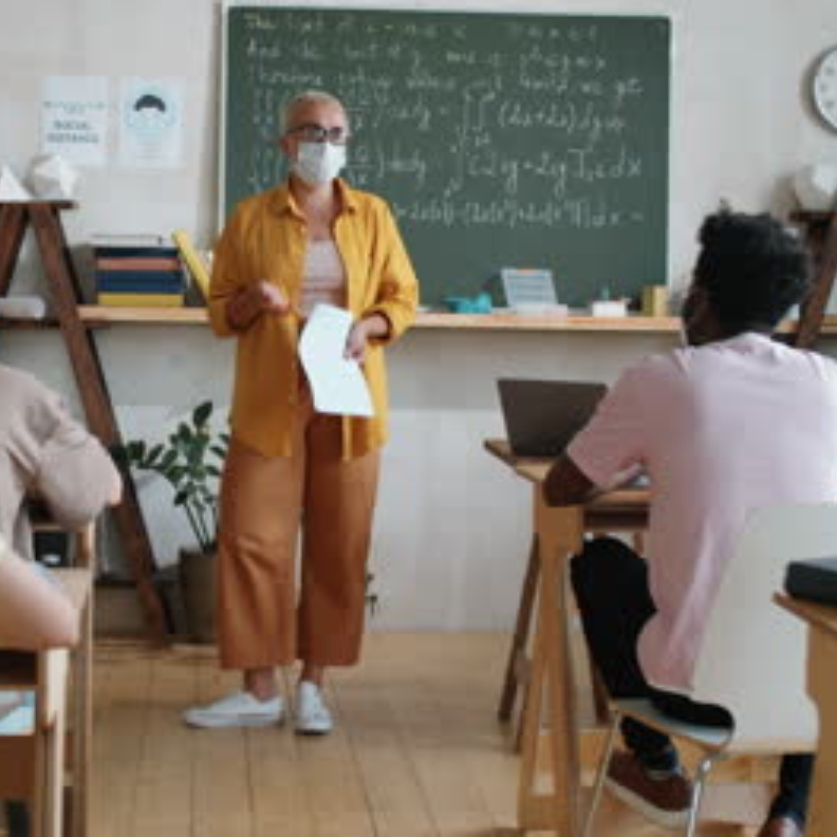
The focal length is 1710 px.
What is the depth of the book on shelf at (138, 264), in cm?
513.3
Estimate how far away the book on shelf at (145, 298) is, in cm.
512.9
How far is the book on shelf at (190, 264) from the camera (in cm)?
511.3
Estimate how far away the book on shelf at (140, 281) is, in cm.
512.9
